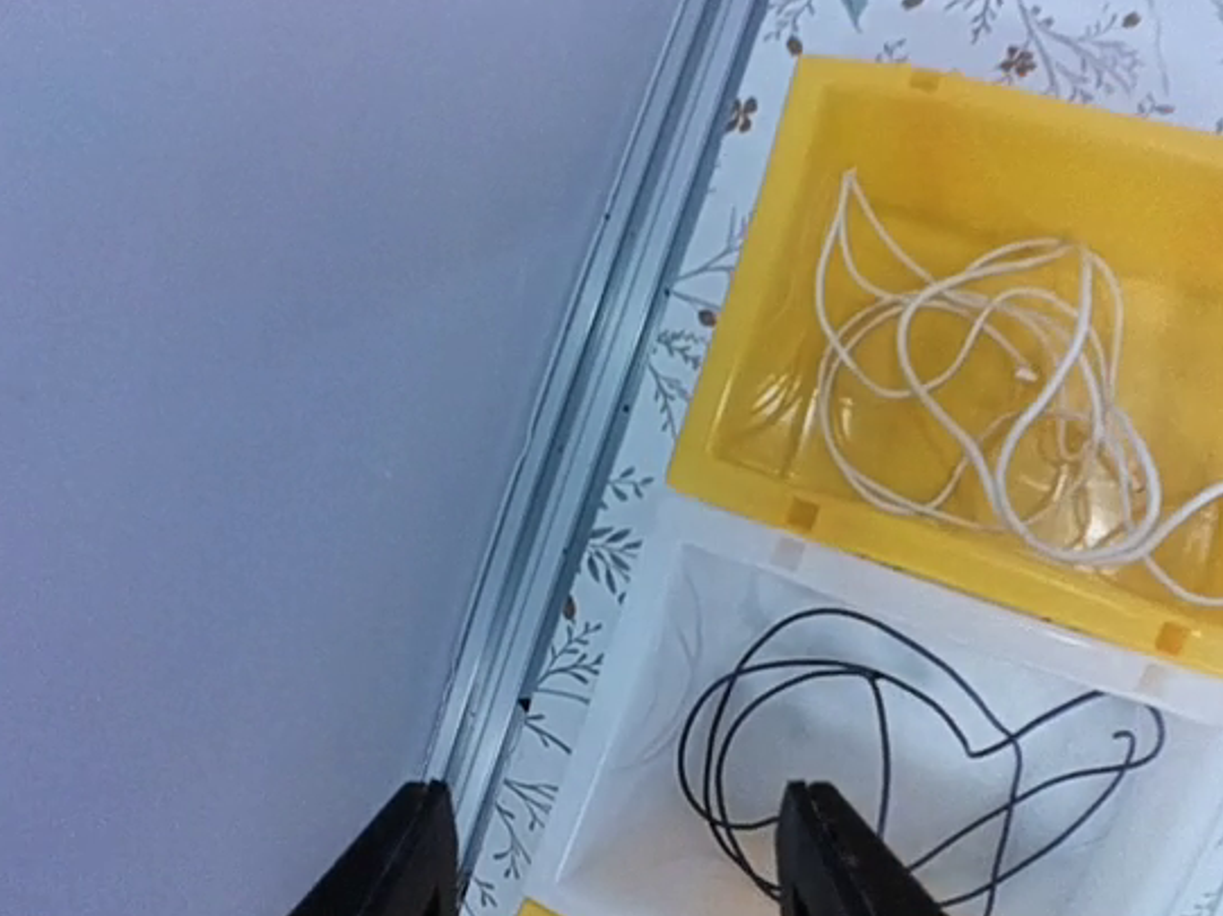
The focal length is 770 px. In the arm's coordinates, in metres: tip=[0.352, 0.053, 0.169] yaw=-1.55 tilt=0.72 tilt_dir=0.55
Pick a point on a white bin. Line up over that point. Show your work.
White bin: pixel (645, 643)
Going straight down, the gripper lands at: (817, 659)
Offset right in the picture ≈ -0.030 m
Offset up in the picture ≈ 0.014 m
Picture right, in the arm's axes = (cos(yaw), sin(yaw)) = (cos(-1.55), sin(-1.55)) = (0.021, -1.000)
Picture up, in the arm's axes = (-sin(yaw), cos(yaw)) = (1.000, 0.021)
Move = offset right × picture right + offset up × picture up = -0.030 × (0.021, -1.000) + 0.014 × (1.000, 0.021) = (0.013, 0.030) m
New position = tip + move = (0.352, 0.053) + (0.013, 0.030) = (0.365, 0.083) m
Distance to move = √(0.013² + 0.030²) = 0.033 m
Lined up before the move (within 0.02 m)? 0.033 ≥ 0.02, so no
